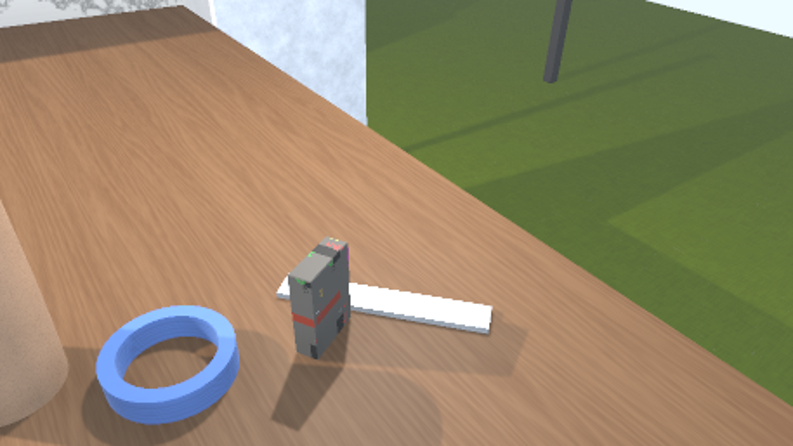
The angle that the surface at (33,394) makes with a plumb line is 3°.
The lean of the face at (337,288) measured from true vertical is 0°.
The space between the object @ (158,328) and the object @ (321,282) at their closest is 4.6 cm.
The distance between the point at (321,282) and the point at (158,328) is 15.1 cm.
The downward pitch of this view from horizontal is 34°.
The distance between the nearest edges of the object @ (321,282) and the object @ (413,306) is 0.5 cm.
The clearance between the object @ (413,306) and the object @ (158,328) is 6.1 cm.
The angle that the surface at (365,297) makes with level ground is 1°.
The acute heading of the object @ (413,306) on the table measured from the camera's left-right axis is 13°.
